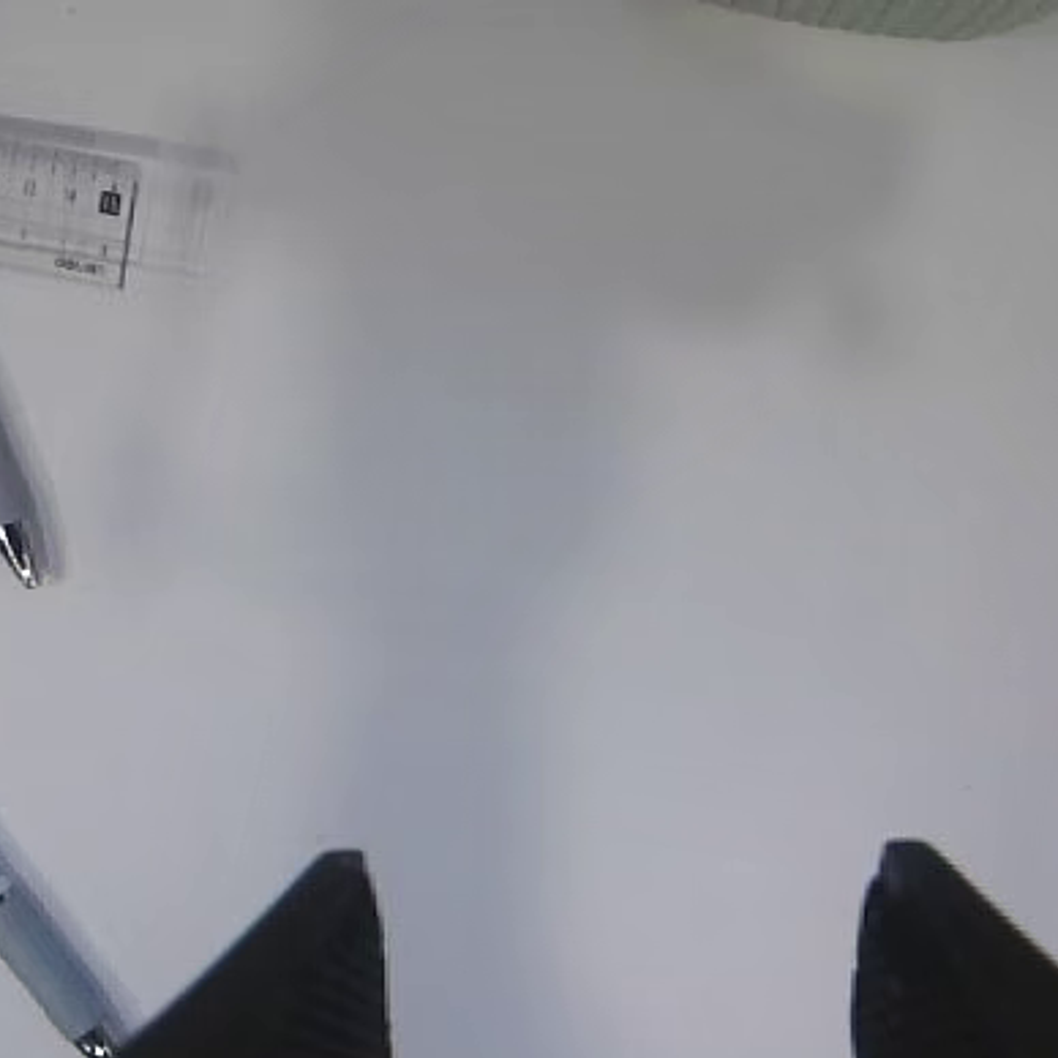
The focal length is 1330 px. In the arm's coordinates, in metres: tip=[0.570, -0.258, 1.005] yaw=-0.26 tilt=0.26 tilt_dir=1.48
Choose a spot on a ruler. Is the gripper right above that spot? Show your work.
Ruler: at (85, 205)
Spot straight below the gripper: (635, 562)
Gap right in the picture ~ -0.126 m
Gap up in the picture ~ 0.083 m
Picture right, in the arm's axes = (cos(yaw), sin(yaw)) = (cos(-0.26), sin(-0.26)) = (0.966, -0.257)
Picture up, in the arm's axes = (-sin(yaw), cos(yaw)) = (0.257, 0.966)
Move = gap right * picture right + gap up * picture up = -0.126 * (0.966, -0.257) + 0.083 * (0.257, 0.966) = (-0.100, 0.113) m
New position = tip + move = (0.570, -0.258) + (-0.100, 0.113) = (0.470, -0.145) m
Length of the move = sqrt((-0.100)**2 + 0.113**2) = 0.151 m
Lined up (within 0.02 m)? 0.151 >= 0.02, so no
